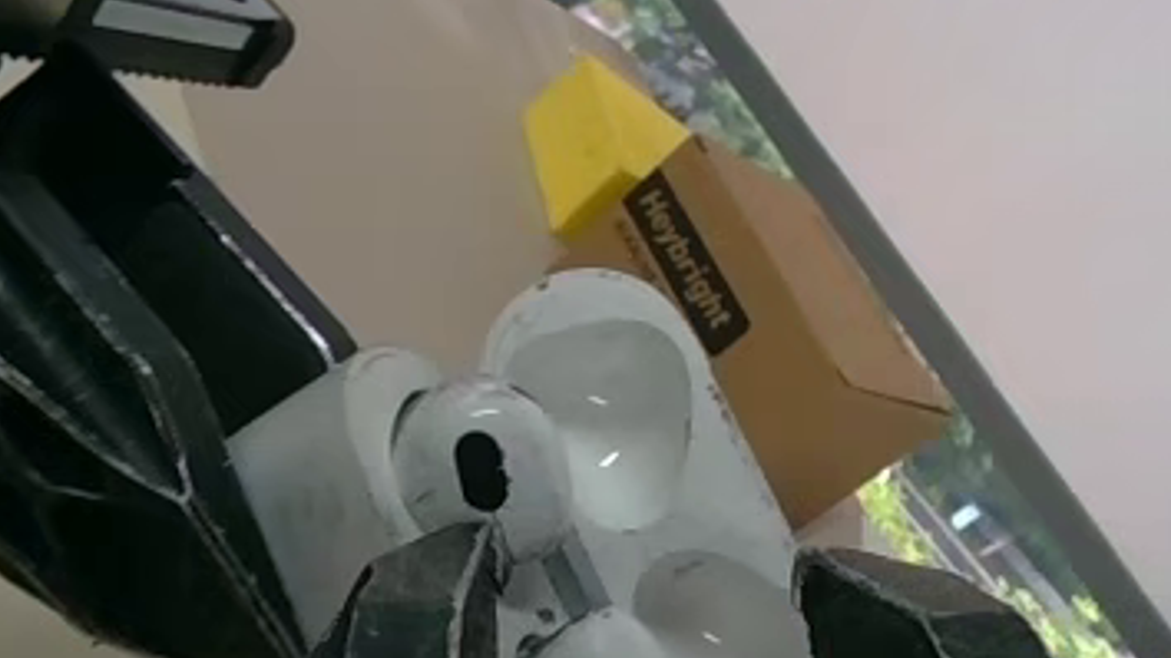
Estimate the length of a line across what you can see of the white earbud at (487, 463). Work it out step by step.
Actual span ≈ 1.7 cm
Edges: (394, 432), (570, 491)
Apparent span = √((570 - 394)² + (491 - 432)²) = 186 px
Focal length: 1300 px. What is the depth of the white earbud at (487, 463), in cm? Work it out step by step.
Distance from the camera = focal length · actual span / apparent span = 1300 · 1.7 / 186 = 11.9 cm
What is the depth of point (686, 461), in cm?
13.3
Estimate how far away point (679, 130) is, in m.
0.584
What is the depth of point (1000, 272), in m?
0.821
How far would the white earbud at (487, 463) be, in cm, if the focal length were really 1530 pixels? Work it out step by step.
Distance from the camera = focal length · actual span / apparent span = 1530 · 1.7 / 186 = 14.0 cm
